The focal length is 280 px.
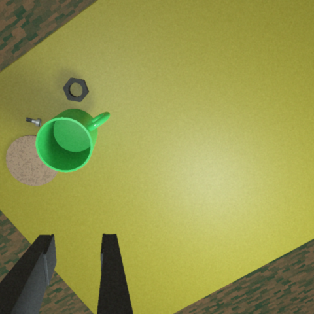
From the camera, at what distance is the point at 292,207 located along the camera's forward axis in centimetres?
61.8

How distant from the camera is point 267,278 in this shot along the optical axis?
6.206 ft

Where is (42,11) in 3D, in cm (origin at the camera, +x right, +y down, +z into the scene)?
(-54.6, -69.1, 125.5)

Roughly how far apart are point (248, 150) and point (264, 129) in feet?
0.158

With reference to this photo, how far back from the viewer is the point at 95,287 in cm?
61.6

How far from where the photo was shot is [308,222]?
0.635m

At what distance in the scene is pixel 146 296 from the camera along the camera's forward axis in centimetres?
64.0

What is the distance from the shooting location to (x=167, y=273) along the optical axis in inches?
24.75

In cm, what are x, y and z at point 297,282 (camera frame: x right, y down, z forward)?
(91.5, 82.6, 193.0)

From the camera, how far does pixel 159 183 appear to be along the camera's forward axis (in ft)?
1.843

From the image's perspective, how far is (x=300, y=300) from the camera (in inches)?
77.97

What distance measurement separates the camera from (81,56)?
1.546 feet

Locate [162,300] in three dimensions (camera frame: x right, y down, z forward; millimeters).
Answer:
(9, 334, 648)
